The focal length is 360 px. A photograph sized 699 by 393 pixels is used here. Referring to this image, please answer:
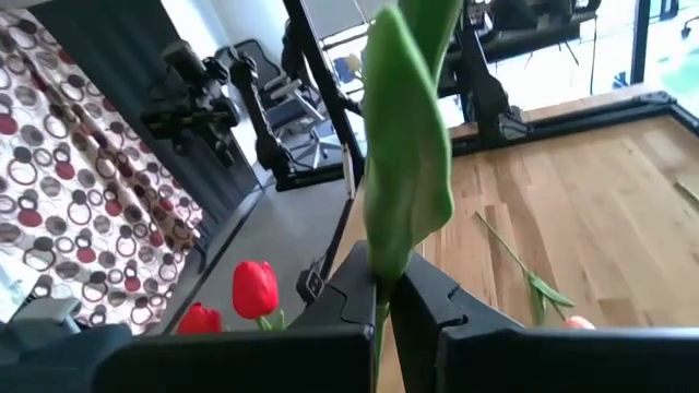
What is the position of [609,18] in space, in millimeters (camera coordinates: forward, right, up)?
(2805, 2021, 1424)

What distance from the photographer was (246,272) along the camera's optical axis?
0.909 ft

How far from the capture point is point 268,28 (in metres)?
3.45

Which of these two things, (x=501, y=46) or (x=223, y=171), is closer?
(x=501, y=46)

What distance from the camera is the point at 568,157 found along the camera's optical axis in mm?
766

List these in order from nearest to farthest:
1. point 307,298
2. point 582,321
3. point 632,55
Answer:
point 582,321, point 307,298, point 632,55

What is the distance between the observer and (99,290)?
1.96 meters

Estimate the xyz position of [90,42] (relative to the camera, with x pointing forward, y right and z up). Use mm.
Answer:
(2061, -1567, 906)

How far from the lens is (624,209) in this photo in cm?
60.3

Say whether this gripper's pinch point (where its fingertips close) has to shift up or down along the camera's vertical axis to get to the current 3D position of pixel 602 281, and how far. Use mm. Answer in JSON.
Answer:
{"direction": "down", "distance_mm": 106}

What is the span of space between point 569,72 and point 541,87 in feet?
0.92

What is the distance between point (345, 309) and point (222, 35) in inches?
160.86

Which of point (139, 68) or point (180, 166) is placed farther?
point (180, 166)

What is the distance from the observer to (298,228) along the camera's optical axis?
245.7 centimetres

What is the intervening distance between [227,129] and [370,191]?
2.243 feet

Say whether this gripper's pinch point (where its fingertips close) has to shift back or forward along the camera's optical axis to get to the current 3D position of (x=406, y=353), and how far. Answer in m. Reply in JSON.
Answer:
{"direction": "back", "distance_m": 0.029}

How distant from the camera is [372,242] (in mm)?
87

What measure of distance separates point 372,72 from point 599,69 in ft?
11.29

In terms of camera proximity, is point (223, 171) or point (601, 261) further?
point (223, 171)

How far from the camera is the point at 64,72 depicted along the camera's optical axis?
78.20 inches

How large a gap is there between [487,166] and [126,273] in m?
2.17

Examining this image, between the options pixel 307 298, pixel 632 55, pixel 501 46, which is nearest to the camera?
pixel 307 298

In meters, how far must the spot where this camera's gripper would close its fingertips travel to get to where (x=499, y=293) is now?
0.51

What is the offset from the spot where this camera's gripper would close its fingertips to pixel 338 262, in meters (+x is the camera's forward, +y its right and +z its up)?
(0.633, -0.050, -0.120)

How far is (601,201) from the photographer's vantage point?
0.63 metres

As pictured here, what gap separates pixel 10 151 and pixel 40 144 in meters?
0.13

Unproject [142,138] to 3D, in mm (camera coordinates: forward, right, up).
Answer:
(2325, -1416, 384)
